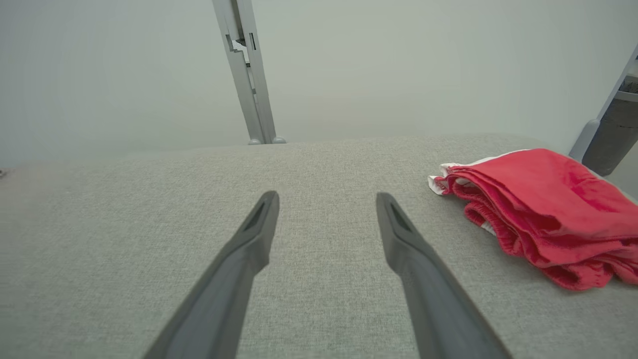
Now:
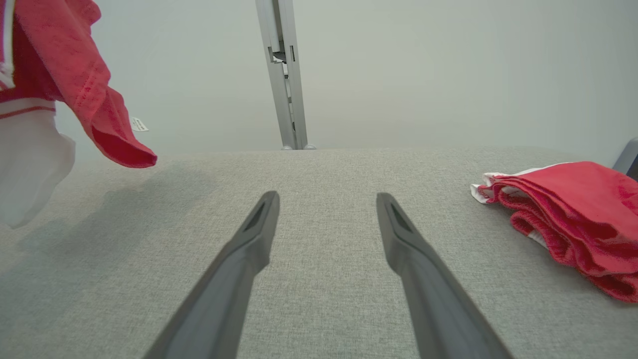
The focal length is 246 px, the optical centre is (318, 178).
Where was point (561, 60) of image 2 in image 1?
[521, 45]
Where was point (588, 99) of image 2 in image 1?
[547, 84]
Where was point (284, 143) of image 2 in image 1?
[251, 136]
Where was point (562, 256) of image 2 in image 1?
[511, 248]
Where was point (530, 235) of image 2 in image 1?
[483, 226]
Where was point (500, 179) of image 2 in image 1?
[455, 170]
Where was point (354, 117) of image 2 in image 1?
[322, 107]
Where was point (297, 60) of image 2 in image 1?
[258, 48]
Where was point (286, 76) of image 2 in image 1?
[248, 64]
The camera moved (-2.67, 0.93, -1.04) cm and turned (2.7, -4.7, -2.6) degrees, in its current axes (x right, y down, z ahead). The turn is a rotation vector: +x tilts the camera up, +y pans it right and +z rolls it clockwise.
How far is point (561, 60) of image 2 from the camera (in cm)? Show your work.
In image 1: (521, 45)
Lens distortion: too large to triangulate
Depth: about 55.1 cm
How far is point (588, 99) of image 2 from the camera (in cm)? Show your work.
In image 1: (547, 84)
Lens distortion: too large to triangulate
Depth: about 59.2 cm
